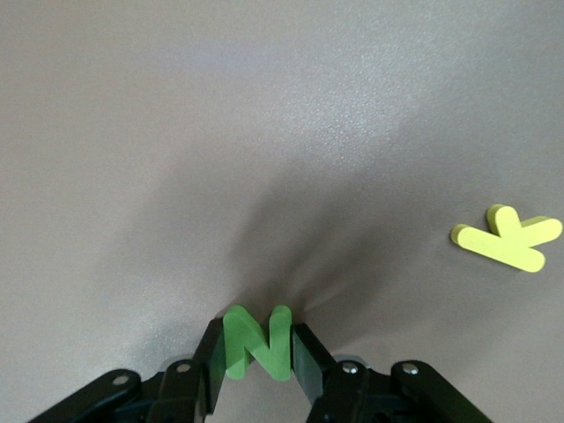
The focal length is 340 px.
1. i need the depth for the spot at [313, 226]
5.7 inches
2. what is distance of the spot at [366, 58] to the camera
5.2 inches
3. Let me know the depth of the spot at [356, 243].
5.6 inches
